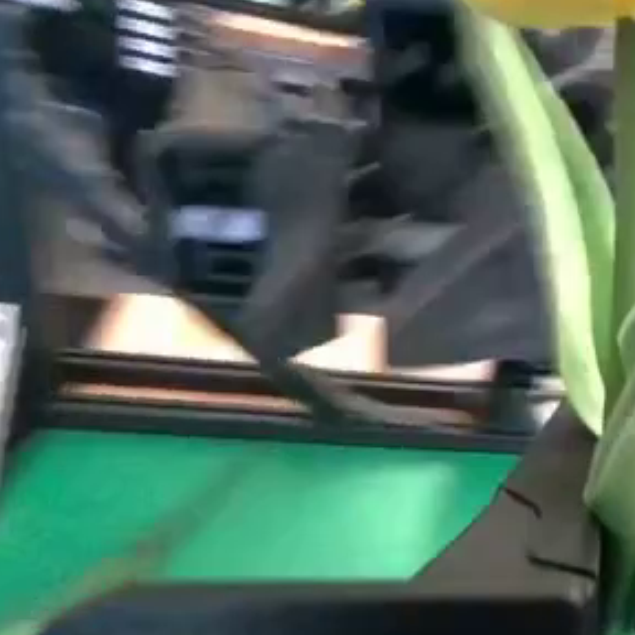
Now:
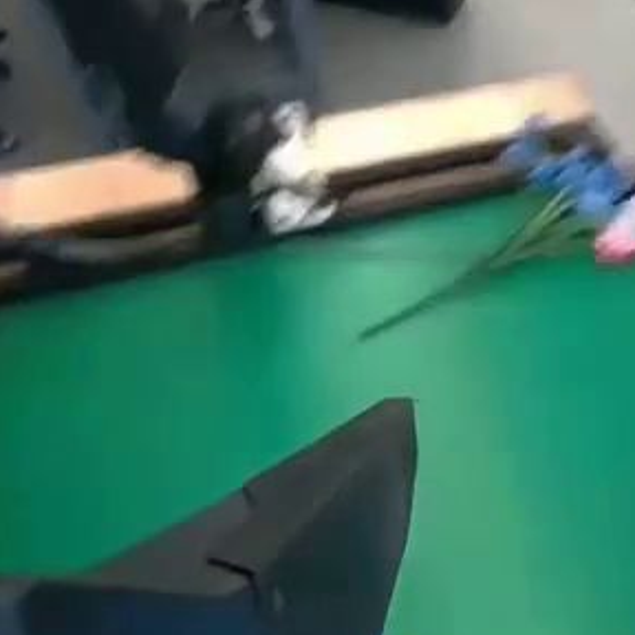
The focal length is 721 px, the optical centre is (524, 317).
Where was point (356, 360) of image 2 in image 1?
out of view
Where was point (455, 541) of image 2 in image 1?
out of view
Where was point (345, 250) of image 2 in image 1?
hidden
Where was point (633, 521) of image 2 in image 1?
out of view
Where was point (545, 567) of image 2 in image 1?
out of view
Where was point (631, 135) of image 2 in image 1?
out of view
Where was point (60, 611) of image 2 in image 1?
on the gripper
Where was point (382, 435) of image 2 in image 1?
on the gripper
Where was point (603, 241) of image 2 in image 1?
out of view
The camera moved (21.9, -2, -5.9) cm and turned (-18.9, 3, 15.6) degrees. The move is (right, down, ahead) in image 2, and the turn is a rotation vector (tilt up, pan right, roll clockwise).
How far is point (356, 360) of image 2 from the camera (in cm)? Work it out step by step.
Match in image 1: out of view, so can't triangulate
Estimated depth ≈ 60.1 cm
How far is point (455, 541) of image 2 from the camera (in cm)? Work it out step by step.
Match in image 1: out of view, so can't triangulate
Estimated depth ≈ 50.1 cm
